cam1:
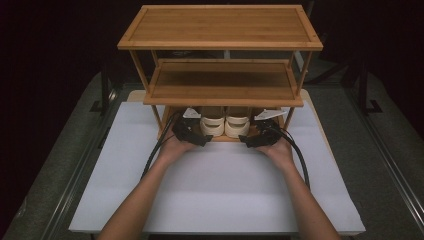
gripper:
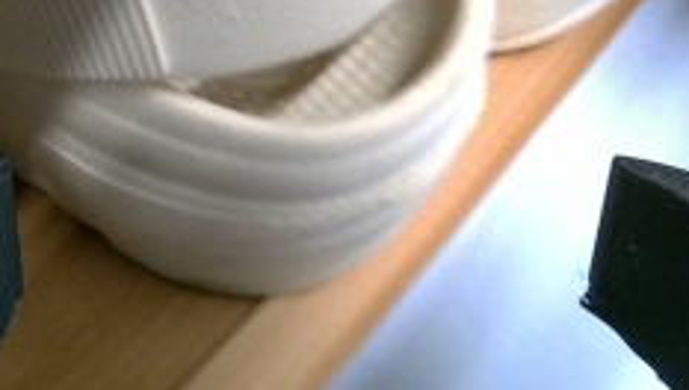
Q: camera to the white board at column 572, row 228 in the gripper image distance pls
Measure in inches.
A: ~6.3 inches
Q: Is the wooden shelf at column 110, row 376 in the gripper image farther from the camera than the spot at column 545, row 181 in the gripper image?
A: no
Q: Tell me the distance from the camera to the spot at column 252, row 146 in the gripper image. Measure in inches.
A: ~3.9 inches
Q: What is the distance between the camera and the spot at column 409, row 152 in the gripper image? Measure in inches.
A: ~4.5 inches
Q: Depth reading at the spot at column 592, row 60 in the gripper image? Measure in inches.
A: ~7.2 inches
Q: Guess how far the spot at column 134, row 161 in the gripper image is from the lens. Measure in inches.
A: ~4.1 inches
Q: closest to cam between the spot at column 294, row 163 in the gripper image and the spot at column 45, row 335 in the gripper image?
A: the spot at column 294, row 163 in the gripper image
